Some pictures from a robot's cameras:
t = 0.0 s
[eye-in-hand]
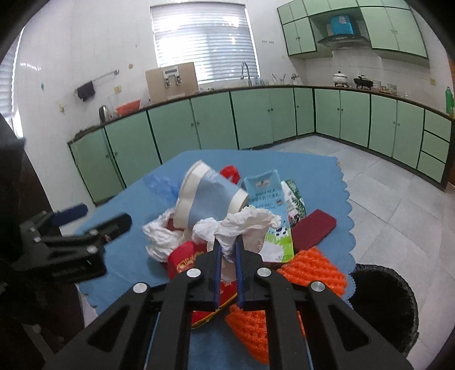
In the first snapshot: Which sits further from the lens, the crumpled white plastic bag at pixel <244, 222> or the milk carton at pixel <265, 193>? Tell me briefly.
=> It would be the milk carton.
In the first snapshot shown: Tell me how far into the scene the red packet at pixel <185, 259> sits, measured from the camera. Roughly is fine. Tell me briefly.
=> Roughly 18 cm.
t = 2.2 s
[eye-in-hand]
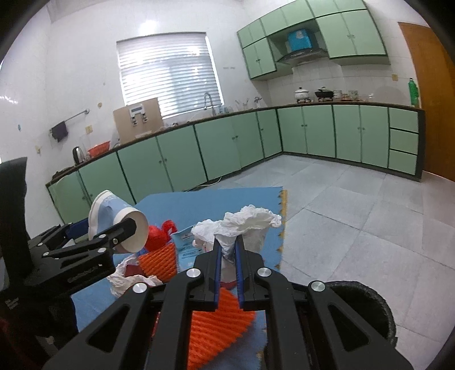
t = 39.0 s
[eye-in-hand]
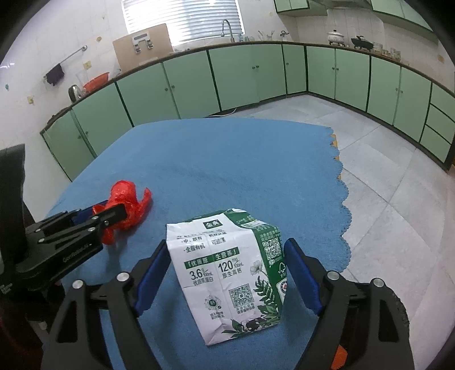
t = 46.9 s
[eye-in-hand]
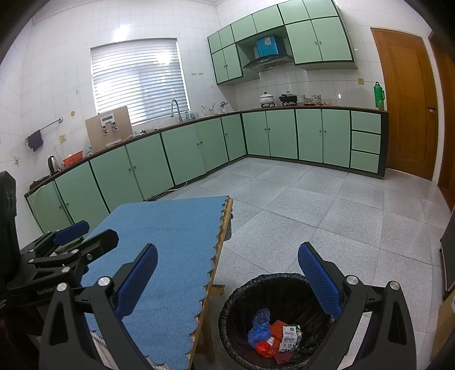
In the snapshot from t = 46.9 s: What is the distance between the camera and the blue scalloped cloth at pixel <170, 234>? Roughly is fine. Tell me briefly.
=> About 48 cm from the camera.
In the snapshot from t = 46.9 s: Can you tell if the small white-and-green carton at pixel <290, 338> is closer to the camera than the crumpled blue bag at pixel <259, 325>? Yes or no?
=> Yes.
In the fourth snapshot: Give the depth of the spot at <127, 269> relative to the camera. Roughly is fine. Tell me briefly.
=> Maybe 8 cm.
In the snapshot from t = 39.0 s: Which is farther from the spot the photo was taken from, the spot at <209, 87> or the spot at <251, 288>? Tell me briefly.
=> The spot at <209, 87> is further away.
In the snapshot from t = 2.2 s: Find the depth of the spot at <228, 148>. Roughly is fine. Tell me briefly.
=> About 208 cm from the camera.
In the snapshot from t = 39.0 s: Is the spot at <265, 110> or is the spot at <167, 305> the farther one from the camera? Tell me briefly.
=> I think the spot at <265, 110>.
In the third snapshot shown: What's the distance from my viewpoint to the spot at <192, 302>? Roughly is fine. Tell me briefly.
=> About 9 cm from the camera.
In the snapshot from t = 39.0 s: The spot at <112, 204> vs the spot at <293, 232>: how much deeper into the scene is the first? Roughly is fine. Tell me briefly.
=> Around 2 cm deeper.
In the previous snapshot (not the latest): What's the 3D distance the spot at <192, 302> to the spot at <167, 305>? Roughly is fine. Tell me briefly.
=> 5 cm
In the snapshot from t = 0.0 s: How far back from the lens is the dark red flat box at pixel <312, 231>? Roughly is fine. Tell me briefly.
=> The dark red flat box at pixel <312, 231> sits about 22 cm away.
